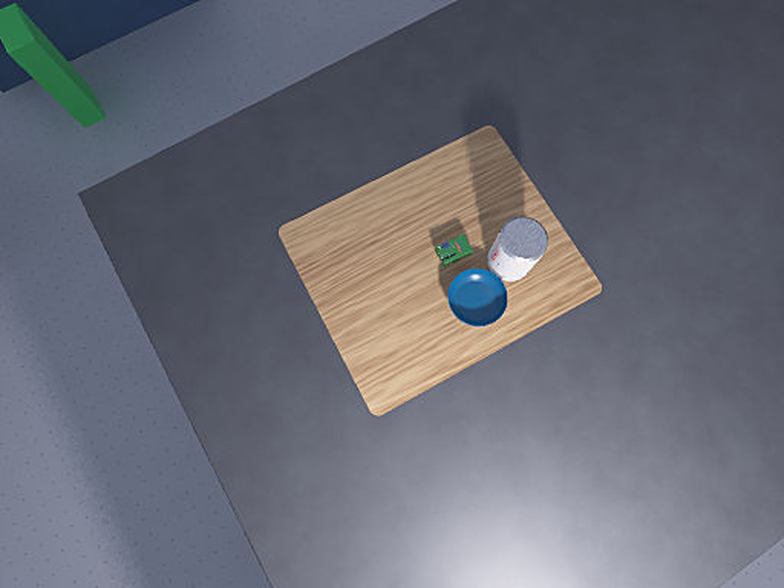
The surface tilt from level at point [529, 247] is 0°.
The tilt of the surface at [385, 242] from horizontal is 0°.
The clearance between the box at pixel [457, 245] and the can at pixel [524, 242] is 3 centimeters.
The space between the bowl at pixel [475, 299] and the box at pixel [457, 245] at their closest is 3 centimeters.
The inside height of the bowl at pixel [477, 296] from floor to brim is 2 centimeters.
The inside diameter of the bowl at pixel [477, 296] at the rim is 10 centimeters.
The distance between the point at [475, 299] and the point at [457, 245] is 10 centimeters.
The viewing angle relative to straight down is 15°.
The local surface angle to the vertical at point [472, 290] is 89°.
